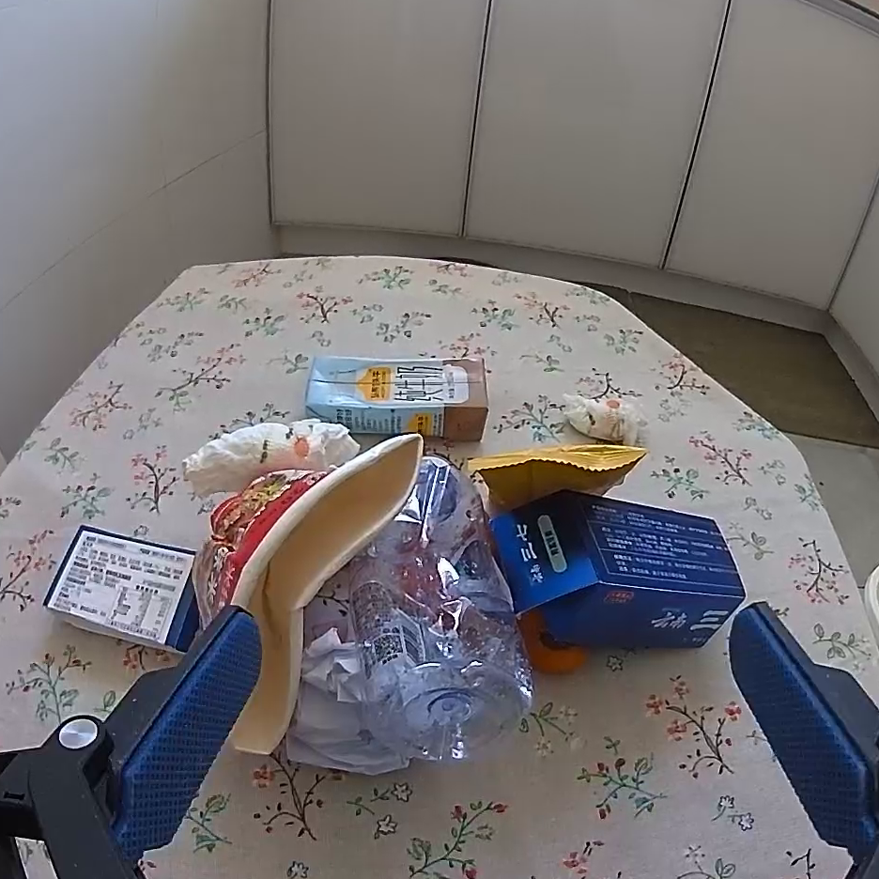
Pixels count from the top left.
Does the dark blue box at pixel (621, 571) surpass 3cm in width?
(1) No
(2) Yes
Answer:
2
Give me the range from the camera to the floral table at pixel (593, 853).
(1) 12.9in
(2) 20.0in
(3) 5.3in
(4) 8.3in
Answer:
4
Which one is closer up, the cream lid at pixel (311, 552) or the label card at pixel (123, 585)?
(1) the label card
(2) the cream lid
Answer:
2
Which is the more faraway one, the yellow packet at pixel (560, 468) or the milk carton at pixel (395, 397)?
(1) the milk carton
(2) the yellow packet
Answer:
1
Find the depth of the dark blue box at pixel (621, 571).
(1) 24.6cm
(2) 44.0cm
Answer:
1
